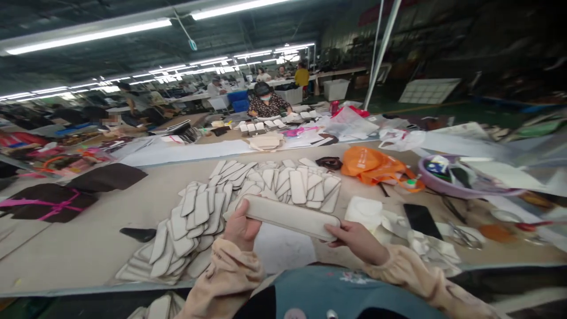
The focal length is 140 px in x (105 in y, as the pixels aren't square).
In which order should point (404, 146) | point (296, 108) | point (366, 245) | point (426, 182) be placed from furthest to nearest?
point (296, 108) → point (404, 146) → point (426, 182) → point (366, 245)

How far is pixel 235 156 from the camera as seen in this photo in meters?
1.144

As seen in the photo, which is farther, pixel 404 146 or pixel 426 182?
pixel 404 146

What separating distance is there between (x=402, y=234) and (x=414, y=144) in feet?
2.702

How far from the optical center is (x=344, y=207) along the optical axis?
631 millimetres

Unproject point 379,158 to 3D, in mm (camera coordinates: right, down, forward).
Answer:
(559, -36, 768)

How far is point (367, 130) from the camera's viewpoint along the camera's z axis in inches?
45.95

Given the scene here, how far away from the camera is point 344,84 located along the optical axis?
4.080 m

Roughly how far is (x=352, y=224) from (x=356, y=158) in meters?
0.608

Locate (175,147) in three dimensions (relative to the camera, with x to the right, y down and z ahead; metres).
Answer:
(-1.156, -0.244, 1.524)

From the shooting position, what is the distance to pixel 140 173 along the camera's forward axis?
116.5cm

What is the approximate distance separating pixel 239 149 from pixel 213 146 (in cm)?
32.7

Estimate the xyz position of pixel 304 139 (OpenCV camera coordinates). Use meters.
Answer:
(0.212, -0.278, 1.185)

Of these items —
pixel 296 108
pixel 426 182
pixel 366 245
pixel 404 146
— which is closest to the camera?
pixel 366 245

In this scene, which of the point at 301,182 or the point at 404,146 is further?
the point at 404,146

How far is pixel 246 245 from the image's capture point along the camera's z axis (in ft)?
0.922

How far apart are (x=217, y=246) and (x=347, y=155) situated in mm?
825

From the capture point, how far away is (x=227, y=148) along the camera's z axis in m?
1.268

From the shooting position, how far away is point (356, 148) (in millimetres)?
845

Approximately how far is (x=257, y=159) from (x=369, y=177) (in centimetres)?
73.2

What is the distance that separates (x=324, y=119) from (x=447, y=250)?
1422 millimetres

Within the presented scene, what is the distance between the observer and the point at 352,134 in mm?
1173
